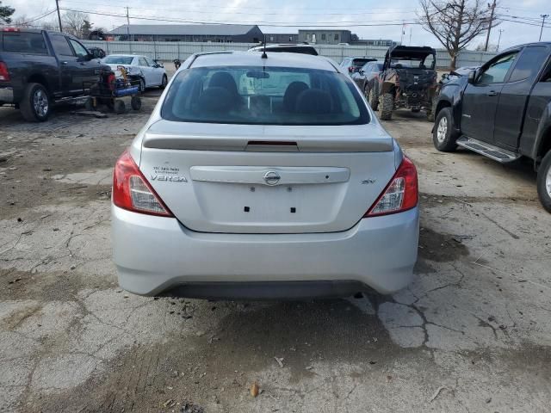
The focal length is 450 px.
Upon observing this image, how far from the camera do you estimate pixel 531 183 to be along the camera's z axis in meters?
6.56

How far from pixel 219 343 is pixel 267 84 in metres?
1.88

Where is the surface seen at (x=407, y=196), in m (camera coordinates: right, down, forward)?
(0.75, -0.06, 2.54)

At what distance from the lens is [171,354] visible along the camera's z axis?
2.70 m

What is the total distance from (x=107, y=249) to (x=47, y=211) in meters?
1.43

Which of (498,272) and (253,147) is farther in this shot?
(498,272)

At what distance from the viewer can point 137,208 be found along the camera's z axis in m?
2.42

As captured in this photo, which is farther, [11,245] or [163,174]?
[11,245]

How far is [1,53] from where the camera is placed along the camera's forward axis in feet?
30.5

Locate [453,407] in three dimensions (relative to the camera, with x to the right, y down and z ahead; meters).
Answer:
(0.92, 1.04, 2.33)

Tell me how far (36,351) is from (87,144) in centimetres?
666

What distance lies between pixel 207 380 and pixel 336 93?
2.12 metres

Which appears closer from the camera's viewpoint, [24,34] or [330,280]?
[330,280]

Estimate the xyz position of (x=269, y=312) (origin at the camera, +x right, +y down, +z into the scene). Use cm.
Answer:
(-5, 74, 313)

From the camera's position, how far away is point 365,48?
4088 centimetres

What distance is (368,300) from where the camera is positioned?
10.9 feet

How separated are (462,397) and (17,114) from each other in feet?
40.5

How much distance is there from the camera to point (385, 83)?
41.1ft

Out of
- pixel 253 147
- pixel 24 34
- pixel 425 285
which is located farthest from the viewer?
pixel 24 34

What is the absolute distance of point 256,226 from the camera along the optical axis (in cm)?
238

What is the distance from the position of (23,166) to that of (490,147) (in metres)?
7.06

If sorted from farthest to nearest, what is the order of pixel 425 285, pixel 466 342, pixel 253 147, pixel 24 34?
1. pixel 24 34
2. pixel 425 285
3. pixel 466 342
4. pixel 253 147

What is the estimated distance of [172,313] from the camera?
311 centimetres
